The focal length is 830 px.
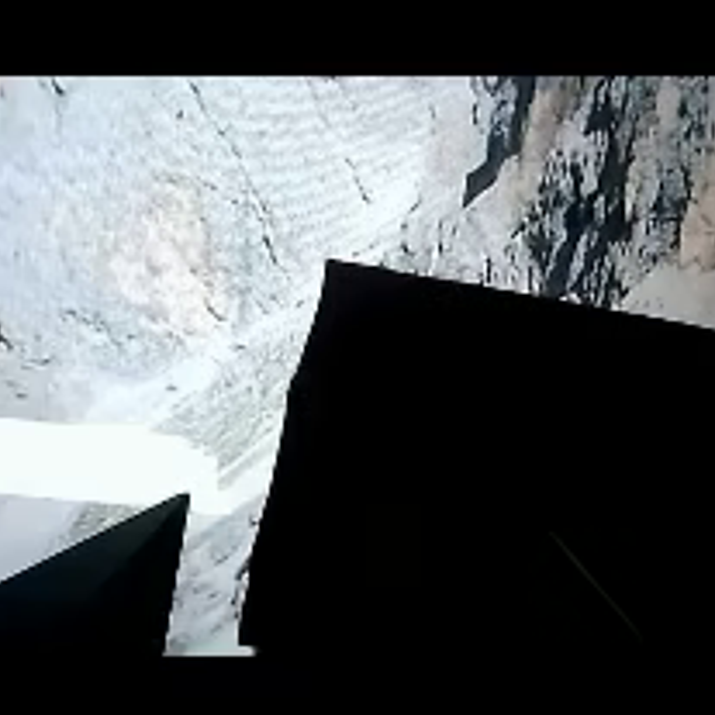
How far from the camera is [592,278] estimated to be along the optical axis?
38.2 centimetres

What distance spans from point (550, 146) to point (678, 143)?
59 mm

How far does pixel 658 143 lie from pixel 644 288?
6.5cm

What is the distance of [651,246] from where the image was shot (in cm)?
38.4

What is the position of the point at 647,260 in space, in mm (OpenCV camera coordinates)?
(133, -44, 384)

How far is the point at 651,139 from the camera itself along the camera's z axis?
1.244 feet

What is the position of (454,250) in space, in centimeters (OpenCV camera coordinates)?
(4.3, -4.8, 37.3)

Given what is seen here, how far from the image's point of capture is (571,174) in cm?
37.7

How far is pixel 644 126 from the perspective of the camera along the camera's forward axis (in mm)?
379

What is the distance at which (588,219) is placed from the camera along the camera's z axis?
380 millimetres

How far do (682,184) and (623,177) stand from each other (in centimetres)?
2.8

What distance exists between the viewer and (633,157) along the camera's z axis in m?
0.379

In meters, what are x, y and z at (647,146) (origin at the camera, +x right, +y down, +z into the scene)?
(0.131, -0.095, 0.380)

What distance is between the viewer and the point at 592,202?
0.379 m

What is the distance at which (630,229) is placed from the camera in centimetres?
38.2

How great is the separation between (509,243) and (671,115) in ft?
0.305
